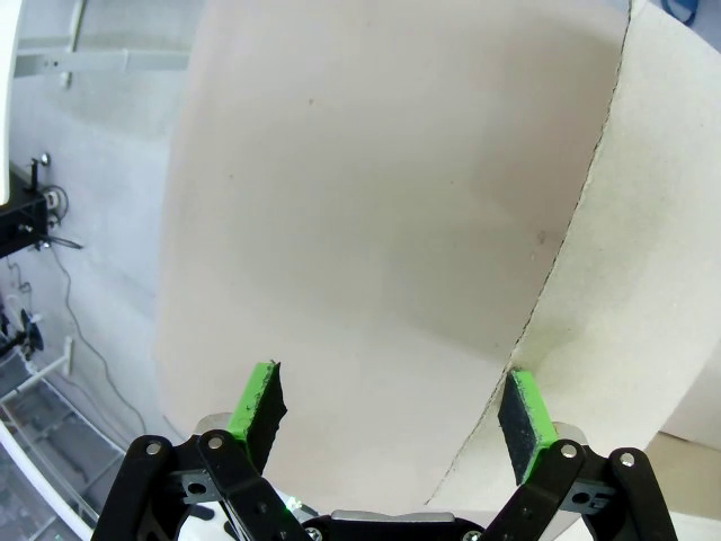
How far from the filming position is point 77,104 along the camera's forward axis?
1523mm

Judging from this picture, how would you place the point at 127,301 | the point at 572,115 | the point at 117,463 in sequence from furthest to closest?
the point at 117,463, the point at 127,301, the point at 572,115

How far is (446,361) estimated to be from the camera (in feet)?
1.066

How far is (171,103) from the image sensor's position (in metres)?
1.341

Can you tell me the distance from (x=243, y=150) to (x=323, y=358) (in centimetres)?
19.5

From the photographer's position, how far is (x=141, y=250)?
5.467ft

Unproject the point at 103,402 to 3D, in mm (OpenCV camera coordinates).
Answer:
(-1801, 882, 2364)

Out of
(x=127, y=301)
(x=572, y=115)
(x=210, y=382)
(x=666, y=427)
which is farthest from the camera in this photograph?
(x=127, y=301)

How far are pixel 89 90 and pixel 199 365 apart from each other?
1.789m

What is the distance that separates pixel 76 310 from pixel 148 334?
27.73 inches

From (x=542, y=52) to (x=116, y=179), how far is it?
1.844 metres

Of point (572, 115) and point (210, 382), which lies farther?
point (210, 382)

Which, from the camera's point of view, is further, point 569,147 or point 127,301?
point 127,301

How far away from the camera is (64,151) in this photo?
64.91 inches

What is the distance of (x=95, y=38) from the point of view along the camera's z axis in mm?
1354

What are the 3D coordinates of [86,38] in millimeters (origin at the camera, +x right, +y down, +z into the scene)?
(-1293, -1118, 1368)

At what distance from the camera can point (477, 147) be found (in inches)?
10.07

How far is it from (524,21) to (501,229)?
144mm

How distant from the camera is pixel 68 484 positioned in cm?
209.8

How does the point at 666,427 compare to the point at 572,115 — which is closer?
the point at 572,115

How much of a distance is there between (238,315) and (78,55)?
88.7 centimetres

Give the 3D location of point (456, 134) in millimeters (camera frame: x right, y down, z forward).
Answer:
(64, -95, 258)

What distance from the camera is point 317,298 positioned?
1.125ft
